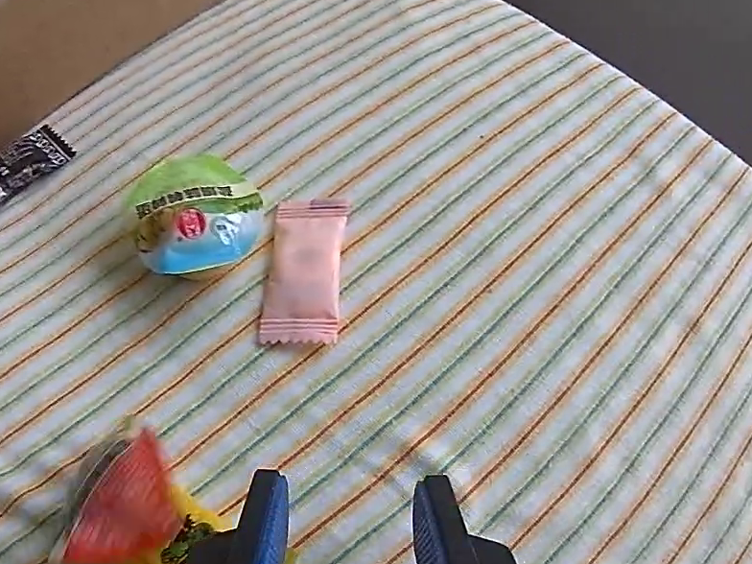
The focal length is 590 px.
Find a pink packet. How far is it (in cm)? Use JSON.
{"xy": [303, 271], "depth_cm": 18.0}
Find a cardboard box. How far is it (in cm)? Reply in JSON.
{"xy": [33, 51], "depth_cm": 20.1}
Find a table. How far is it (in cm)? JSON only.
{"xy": [675, 310], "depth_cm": 17.2}
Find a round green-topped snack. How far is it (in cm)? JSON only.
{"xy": [196, 223], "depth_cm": 16.7}
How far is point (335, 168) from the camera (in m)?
0.198
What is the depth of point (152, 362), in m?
0.167
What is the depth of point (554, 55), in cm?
22.5
